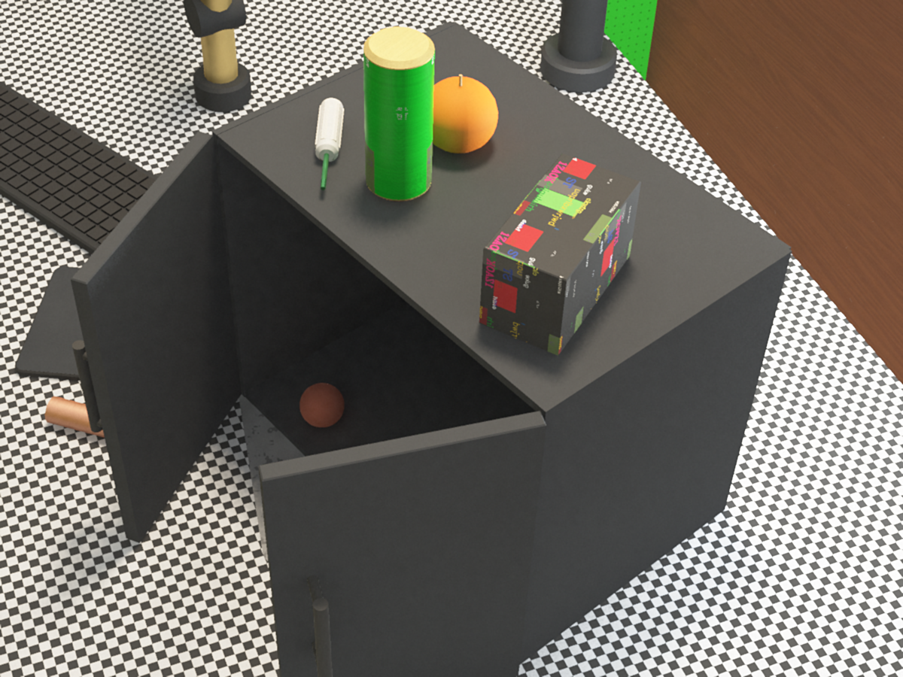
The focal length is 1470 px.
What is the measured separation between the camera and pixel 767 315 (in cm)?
118.3

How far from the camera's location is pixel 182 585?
130.0cm

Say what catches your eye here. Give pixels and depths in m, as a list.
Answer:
- screwdriver (329, 134): 1.202 m
- box (557, 253): 1.024 m

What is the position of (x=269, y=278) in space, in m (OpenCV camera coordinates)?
(-0.170, -0.056, 1.380)

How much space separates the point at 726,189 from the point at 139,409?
77.9cm

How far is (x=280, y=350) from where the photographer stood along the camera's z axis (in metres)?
1.45

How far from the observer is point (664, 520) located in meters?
1.29

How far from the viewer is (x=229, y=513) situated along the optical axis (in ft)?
4.45

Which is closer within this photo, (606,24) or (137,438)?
(137,438)

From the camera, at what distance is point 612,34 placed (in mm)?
2915

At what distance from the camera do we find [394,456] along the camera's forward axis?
99.1 centimetres

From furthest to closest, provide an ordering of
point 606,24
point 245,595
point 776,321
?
1. point 606,24
2. point 776,321
3. point 245,595

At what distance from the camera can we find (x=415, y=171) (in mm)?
1151

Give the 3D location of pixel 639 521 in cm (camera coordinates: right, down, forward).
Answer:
(16.0, 15.6, 125.0)

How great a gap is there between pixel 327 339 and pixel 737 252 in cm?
50.1

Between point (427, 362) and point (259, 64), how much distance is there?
56.5cm

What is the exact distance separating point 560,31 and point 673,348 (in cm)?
80.8

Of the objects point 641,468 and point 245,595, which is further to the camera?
point 245,595
